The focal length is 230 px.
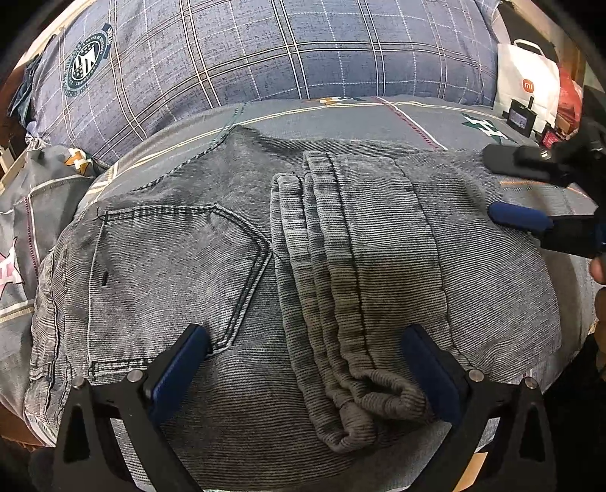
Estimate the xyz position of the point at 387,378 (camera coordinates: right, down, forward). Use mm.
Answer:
(37, 52, 88)

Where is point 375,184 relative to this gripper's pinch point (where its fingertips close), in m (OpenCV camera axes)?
(0.046, -0.082, 0.004)

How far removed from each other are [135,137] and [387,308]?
19.53 inches

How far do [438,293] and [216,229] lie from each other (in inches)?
5.37

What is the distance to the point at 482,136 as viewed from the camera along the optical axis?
21.1 cm

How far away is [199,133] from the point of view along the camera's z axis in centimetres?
27.7

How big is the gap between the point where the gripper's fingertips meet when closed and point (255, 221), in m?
0.07

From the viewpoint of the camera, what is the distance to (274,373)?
96mm

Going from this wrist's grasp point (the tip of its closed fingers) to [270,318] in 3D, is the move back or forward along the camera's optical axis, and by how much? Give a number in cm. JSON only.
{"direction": "back", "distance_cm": 2.1}

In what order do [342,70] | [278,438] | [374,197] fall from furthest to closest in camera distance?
[342,70]
[374,197]
[278,438]

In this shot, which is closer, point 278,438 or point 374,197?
point 278,438

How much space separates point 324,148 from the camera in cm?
17.4

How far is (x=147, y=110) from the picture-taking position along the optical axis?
0.29m

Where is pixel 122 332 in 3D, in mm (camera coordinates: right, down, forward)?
(-105, 43, 102)

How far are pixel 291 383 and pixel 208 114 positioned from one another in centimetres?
40.2

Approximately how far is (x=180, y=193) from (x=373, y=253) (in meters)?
0.14

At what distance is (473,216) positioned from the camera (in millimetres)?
125

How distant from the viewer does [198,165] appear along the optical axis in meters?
0.18

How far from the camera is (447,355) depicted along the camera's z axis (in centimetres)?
7.5

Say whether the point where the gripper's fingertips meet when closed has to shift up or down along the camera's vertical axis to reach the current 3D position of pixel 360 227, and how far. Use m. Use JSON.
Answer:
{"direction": "up", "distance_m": 0.052}

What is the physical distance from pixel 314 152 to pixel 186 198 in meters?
0.10

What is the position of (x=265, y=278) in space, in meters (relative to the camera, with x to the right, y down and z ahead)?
(-0.019, 0.010, 0.120)

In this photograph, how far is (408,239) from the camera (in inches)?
4.68

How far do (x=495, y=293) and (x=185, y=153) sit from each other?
0.33 m

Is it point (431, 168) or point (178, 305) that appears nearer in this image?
point (178, 305)

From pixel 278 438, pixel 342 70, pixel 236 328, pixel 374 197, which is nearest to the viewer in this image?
pixel 278 438

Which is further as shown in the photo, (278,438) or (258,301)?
(258,301)
